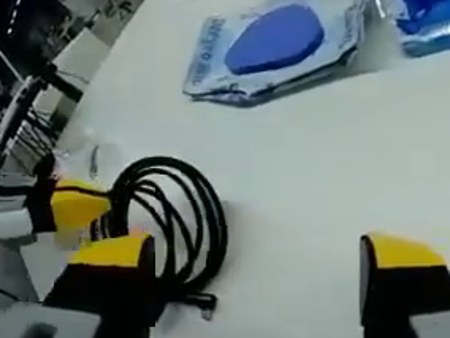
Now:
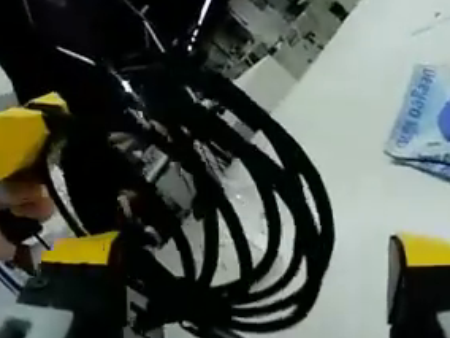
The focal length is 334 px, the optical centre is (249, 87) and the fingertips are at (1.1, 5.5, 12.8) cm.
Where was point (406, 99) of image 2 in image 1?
[198, 46]
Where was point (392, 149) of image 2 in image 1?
[189, 89]
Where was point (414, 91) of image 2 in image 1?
[205, 39]
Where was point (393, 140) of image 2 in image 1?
[190, 81]
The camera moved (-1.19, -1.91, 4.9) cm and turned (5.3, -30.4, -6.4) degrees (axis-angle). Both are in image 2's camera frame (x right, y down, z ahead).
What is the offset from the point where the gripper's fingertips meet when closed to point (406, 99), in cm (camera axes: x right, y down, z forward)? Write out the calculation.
Same point in image 1: (198, 46)
Lens distortion: too large to triangulate
Depth ≈ 30.0 cm
Right of the camera ≈ 15.3 cm
Down from the camera ≈ 1.1 cm
From the fingertips = (right, down, depth) - fingertips = (15.3, 1.1, 30.0) - (1.1, 5.5, 12.8) = (14.2, -4.4, 17.2) cm
If I closed now, would that point be between the fingertips? no
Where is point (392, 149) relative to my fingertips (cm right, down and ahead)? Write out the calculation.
Same point in image 1: (189, 89)
Lens distortion: too large to triangulate
Depth ≈ 28.5 cm
Right of the camera ≈ 13.2 cm
Down from the camera ≈ 5.8 cm
From the fingertips = (right, down, depth) - fingertips = (13.2, 5.8, 28.5) - (1.1, 5.5, 12.8) = (12.1, 0.3, 15.7) cm
If I closed now, would that point be between the fingertips? no
